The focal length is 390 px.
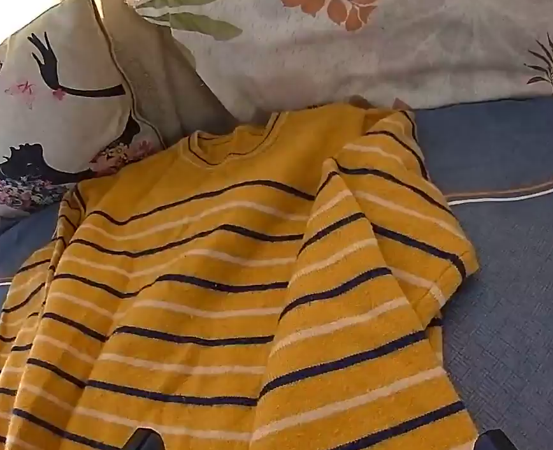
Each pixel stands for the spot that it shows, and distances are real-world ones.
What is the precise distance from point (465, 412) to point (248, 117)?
38.2cm

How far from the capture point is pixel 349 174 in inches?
10.75

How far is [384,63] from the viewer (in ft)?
1.128

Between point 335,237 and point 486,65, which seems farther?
point 486,65

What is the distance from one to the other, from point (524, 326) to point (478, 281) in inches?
1.60

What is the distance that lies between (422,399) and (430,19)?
0.312m

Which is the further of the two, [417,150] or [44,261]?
[44,261]

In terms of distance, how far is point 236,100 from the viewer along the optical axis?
1.391ft

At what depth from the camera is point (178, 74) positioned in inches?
17.94

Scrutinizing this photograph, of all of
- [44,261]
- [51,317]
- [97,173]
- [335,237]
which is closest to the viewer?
[335,237]

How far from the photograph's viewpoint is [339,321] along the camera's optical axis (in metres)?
0.192

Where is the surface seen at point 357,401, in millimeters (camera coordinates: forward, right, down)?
(164, 37, 81)

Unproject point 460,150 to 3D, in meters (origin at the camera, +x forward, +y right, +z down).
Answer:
(0.301, 0.153, -0.070)

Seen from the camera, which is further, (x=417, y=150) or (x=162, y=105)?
(x=162, y=105)

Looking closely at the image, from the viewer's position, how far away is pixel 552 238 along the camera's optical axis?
0.675ft

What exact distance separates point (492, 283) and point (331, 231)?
0.334ft

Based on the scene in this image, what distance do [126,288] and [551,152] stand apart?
370 millimetres

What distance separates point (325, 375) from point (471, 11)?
0.326 m

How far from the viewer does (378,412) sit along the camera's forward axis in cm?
15.8

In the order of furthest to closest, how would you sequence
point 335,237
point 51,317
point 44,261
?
1. point 44,261
2. point 51,317
3. point 335,237

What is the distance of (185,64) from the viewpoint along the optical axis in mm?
443

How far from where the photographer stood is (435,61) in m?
0.330

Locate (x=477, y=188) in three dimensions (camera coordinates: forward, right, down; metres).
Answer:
(0.262, 0.147, -0.033)
